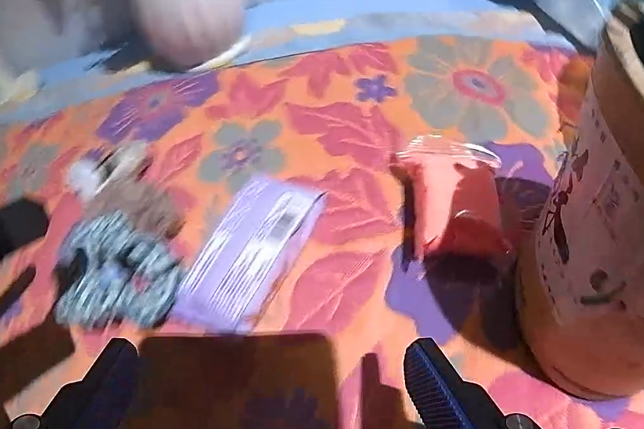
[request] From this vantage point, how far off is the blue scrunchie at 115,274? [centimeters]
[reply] 18.5 cm.
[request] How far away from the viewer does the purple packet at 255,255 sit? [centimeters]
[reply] 17.6 cm.
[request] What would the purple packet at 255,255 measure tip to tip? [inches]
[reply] 3.2 in.
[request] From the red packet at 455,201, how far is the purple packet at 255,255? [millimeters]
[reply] 91 mm.
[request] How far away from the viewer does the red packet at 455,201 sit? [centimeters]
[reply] 15.3 cm.
